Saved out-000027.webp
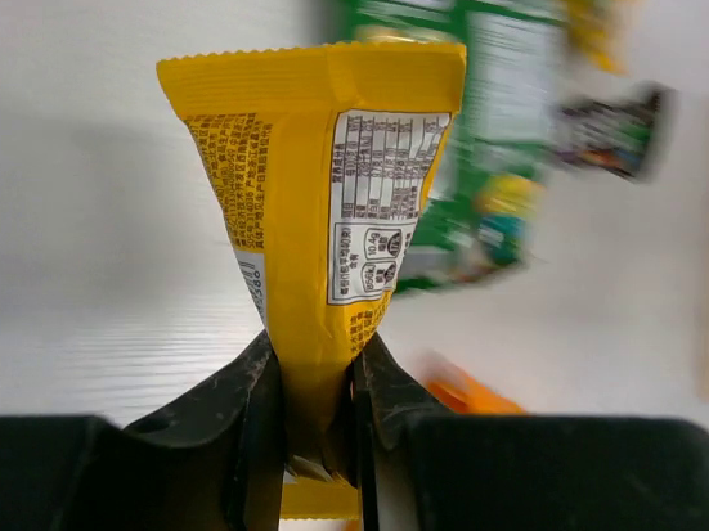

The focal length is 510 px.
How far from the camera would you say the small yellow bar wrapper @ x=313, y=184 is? 9.3 centimeters
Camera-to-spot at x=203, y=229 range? 21.1 centimeters
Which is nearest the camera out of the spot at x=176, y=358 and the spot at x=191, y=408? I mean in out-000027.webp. the spot at x=191, y=408
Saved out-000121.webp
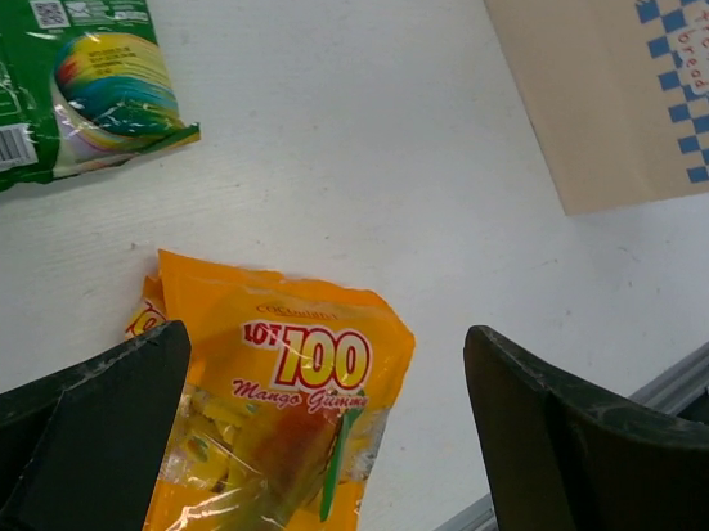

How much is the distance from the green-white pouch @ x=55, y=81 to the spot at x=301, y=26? 15.5 centimeters
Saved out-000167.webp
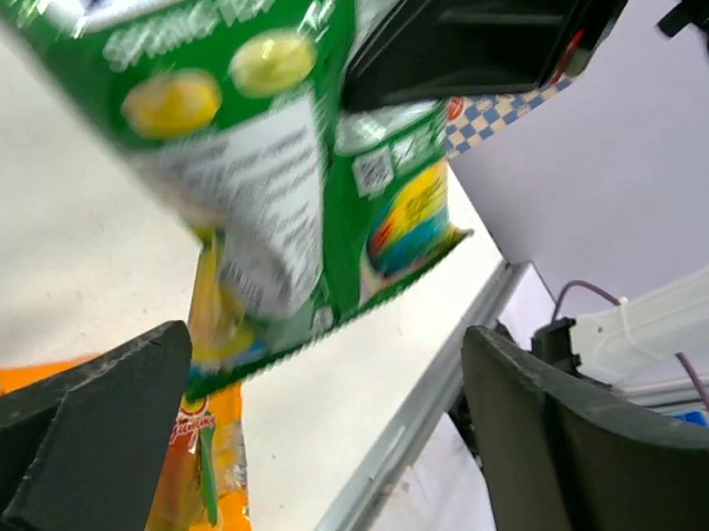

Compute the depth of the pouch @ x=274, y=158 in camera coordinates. 11.5 centimeters
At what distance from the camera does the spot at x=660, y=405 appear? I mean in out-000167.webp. 76.9 centimeters
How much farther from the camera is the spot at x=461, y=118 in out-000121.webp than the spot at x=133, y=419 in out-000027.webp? 17.8 centimeters
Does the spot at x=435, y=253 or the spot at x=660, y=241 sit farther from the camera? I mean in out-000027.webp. the spot at x=660, y=241
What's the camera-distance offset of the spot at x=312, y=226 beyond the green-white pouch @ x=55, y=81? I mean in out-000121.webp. 9.9 centimeters
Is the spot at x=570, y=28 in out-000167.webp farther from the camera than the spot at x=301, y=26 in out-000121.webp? no
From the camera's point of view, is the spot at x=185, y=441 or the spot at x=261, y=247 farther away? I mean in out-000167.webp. the spot at x=185, y=441
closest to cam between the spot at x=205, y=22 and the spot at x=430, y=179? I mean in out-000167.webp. the spot at x=205, y=22
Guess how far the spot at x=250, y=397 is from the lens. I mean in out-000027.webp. 8.9 centimeters
